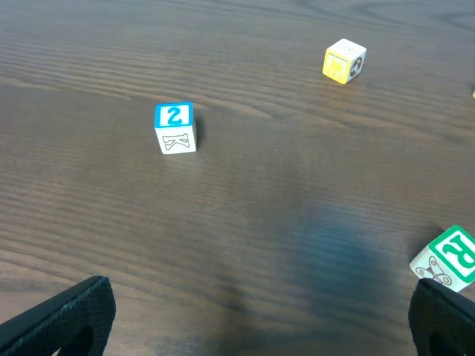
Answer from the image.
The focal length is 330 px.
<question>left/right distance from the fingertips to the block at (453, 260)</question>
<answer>Right: 11.5 cm</answer>
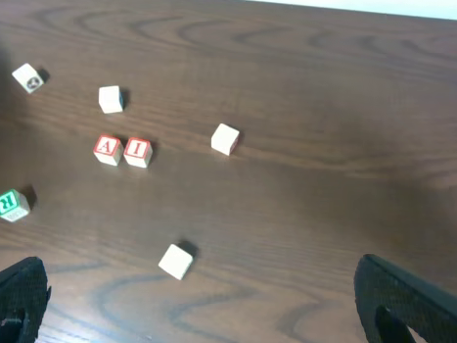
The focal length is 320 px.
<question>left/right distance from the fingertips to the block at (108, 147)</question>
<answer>Left: 12.8 cm</answer>
